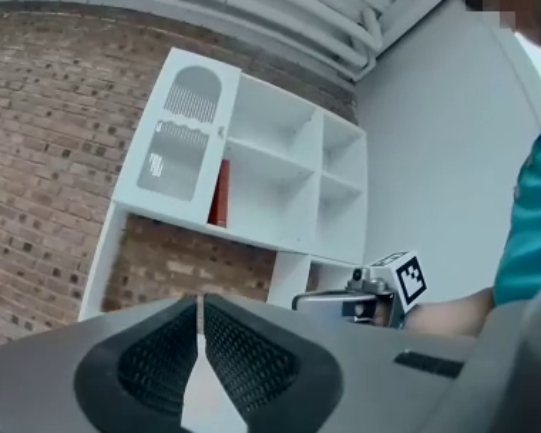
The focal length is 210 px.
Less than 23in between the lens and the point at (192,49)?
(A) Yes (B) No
B
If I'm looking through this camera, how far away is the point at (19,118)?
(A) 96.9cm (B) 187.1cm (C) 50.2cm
C
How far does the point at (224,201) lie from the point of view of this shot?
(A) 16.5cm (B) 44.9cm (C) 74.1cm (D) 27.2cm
C
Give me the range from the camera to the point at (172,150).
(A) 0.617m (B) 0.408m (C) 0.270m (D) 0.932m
A
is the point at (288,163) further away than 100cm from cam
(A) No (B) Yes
A
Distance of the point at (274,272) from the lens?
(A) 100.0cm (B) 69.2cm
A
